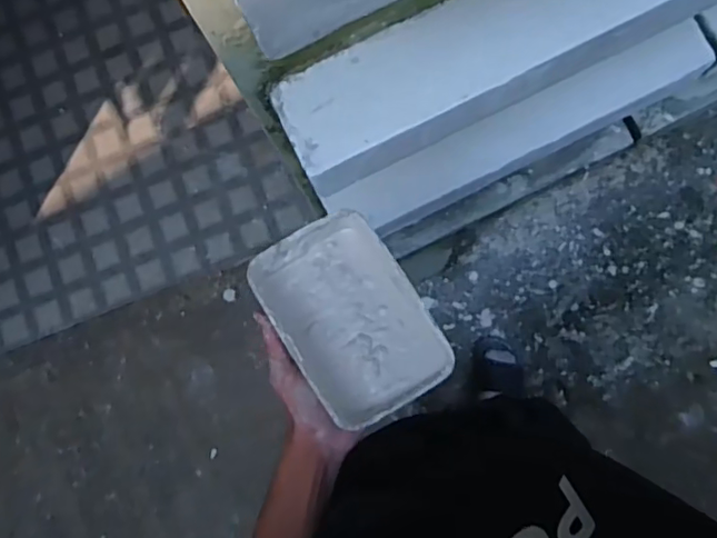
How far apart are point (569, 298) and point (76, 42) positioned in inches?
60.64

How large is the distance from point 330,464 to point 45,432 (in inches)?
53.17

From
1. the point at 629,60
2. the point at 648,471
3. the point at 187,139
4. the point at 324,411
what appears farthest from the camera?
the point at 187,139

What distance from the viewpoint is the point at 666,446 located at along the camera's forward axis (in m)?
1.500

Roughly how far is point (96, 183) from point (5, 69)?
423mm

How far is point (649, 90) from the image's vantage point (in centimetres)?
80.5

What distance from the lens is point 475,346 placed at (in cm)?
156.0

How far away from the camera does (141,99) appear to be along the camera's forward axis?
1.786m

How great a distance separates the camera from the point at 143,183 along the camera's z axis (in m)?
1.735

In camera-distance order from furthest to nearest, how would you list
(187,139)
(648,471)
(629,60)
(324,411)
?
(187,139)
(648,471)
(629,60)
(324,411)

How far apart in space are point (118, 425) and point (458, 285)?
3.050 feet

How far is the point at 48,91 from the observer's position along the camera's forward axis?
1801mm

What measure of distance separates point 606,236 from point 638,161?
214 millimetres

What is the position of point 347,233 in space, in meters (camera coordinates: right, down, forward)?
(-0.010, -0.031, 0.569)

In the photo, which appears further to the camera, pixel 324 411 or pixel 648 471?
pixel 648 471

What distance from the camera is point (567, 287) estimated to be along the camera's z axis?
158.0 centimetres

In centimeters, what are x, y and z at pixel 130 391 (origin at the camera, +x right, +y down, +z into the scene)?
(-58.4, 31.5, 162.7)

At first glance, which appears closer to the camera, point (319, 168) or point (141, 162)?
point (319, 168)

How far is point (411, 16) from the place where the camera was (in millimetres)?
546

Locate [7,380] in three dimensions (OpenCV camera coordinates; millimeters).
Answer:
(-919, 292, 1661)

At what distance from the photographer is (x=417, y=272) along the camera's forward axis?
5.145 ft

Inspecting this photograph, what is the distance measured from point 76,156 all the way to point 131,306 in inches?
18.41

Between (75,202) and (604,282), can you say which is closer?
(604,282)
